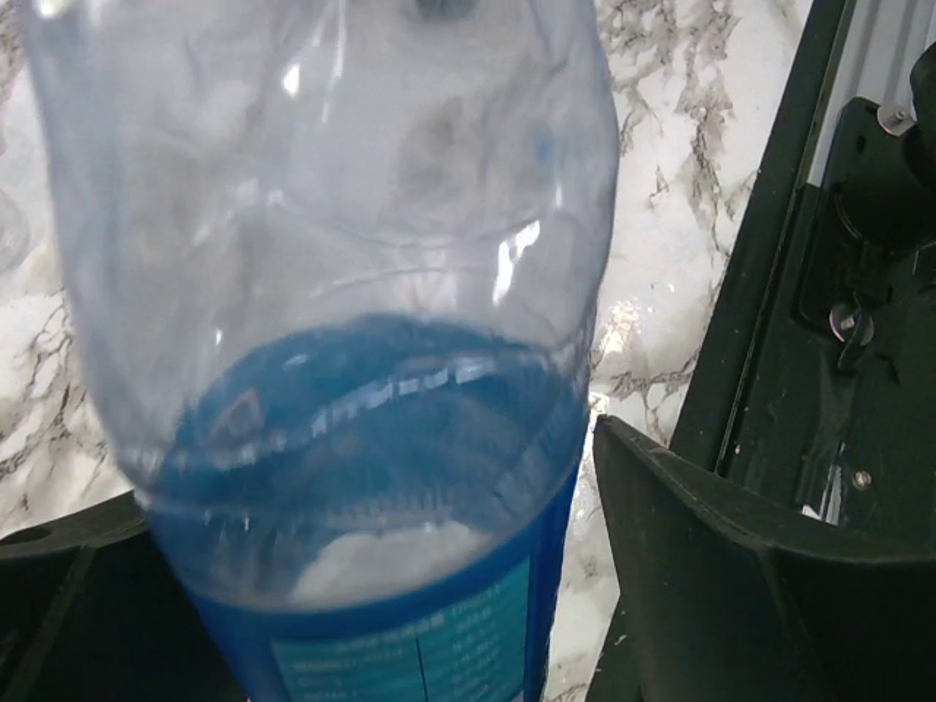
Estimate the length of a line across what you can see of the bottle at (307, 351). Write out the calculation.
True span ≈ 27.6 cm
Edges: (81, 351), (587, 351)
Apparent span = 587 − 81 = 506 px
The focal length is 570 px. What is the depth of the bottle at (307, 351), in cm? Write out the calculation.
Depth = focal length × true span / apparent span = 570 × 27.6 / 506 = 31.1 cm
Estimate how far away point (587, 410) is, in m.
0.324
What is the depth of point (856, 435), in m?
0.343
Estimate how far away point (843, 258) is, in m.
0.376
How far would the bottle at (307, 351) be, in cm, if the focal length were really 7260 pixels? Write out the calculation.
Depth = focal length × true span / apparent span = 7260 × 27.6 / 506 = 396.0 cm
